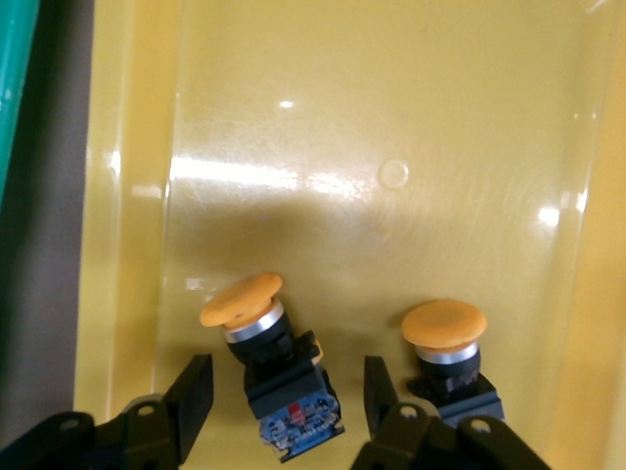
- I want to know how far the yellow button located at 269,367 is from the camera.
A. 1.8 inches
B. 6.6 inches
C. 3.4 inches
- B. 6.6 inches
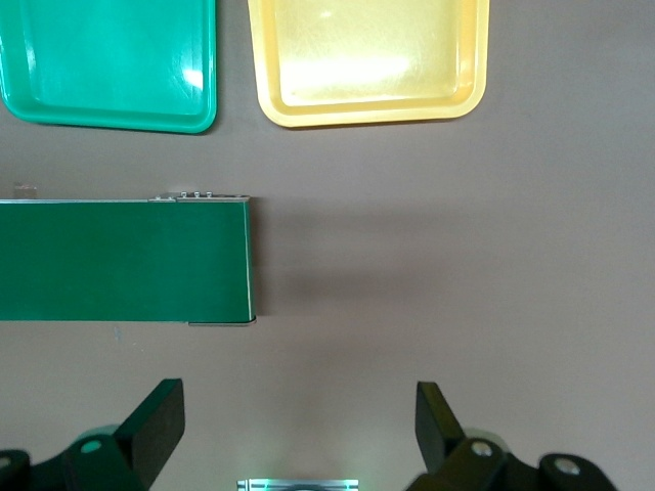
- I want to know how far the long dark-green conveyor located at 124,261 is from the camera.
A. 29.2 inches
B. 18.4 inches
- B. 18.4 inches
